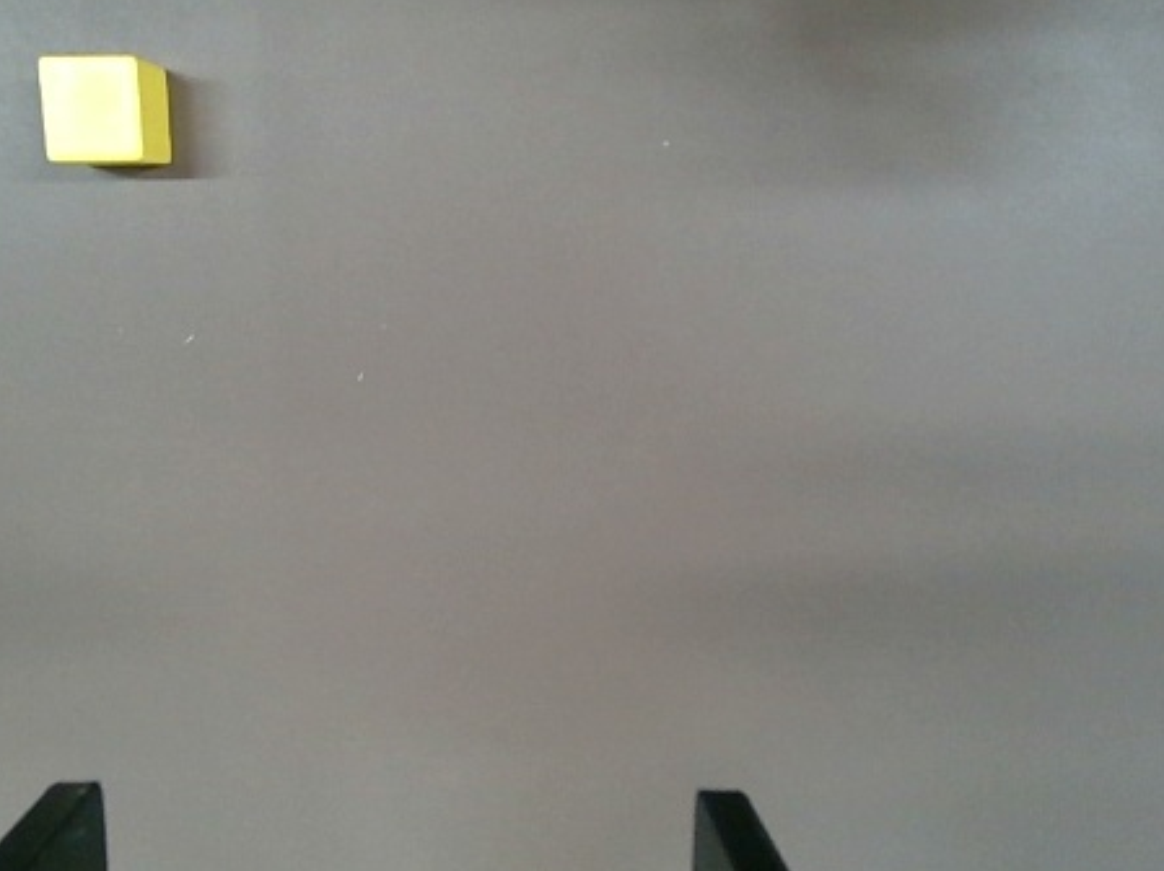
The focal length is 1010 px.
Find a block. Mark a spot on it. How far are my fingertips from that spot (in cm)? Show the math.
Where the fingertips would meet: pixel (409, 815), depth ≈ 16.4 cm
Block: pixel (107, 107), depth ≈ 48.5 cm
Forward = object depth − fingertip depth = 48.5 − 16.4 = 32.1 cm
Right of the fingertips ≈ -16.8 cm
Down from the fingertips ≈ -22.6 cm
Total distance = √(forward² + right² + down²) = √(32.1² + (-16.8)² + (-22.6)²) = 42.7 cm
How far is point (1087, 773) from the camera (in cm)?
61.4
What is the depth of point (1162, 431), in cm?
56.4
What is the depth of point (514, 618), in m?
0.599
